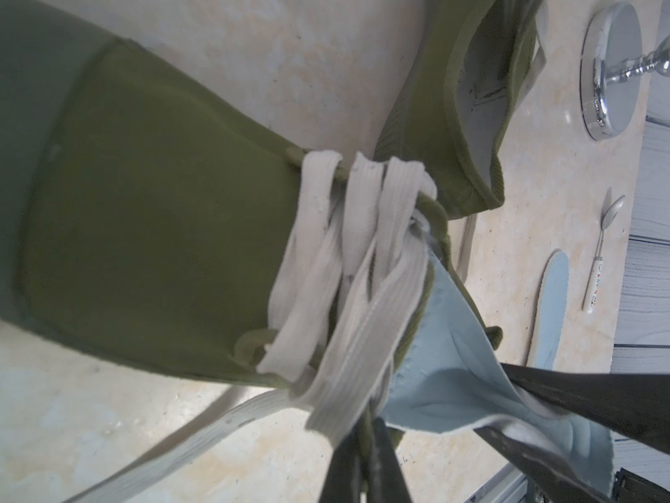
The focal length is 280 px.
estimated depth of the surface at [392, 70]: 19 centimeters
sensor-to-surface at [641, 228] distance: 53 centimeters
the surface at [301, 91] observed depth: 16 centimeters
